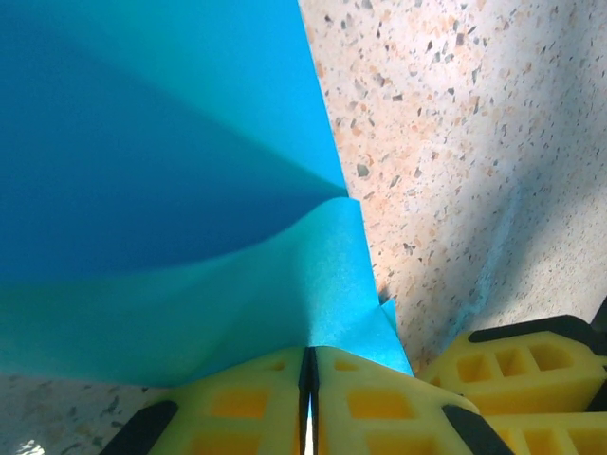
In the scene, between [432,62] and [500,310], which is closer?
[432,62]

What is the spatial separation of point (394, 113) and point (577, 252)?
0.727 ft

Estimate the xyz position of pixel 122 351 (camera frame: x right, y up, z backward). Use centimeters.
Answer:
(-3.0, -2.1, -6.1)

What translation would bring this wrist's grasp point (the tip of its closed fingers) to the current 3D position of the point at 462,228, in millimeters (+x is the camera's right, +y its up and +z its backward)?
(52, 34, -30)

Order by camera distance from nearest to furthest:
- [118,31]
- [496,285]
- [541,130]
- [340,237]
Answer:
[118,31]
[340,237]
[541,130]
[496,285]

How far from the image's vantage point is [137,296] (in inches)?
2.32

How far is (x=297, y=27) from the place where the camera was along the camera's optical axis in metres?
0.060

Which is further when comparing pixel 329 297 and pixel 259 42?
pixel 329 297

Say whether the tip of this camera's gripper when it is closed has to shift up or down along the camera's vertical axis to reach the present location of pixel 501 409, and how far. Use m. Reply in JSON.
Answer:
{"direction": "down", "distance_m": 0.023}

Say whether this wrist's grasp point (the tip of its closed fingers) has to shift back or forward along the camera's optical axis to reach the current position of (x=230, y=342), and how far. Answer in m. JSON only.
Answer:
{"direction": "back", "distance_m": 0.019}

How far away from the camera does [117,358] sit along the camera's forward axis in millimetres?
61

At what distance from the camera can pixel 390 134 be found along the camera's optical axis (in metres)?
0.084

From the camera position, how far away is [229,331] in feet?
0.239

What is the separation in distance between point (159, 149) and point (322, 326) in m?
0.057

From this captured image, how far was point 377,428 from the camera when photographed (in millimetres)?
56

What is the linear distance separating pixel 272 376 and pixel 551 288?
0.728 feet

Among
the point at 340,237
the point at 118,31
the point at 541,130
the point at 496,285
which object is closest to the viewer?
the point at 118,31

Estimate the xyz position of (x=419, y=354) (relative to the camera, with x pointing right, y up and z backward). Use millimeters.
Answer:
(44, -48, -138)

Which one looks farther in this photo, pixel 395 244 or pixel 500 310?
pixel 500 310

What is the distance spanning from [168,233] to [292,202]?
2.4cm

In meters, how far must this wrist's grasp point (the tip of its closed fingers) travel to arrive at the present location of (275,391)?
0.027

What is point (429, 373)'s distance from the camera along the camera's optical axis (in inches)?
4.96

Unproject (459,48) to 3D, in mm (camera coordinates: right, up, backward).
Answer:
(38, 43, -88)

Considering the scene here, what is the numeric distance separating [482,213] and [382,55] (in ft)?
0.254

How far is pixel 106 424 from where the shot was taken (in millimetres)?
65

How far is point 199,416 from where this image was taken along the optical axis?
5.9 centimetres

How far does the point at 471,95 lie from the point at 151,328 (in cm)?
9.6
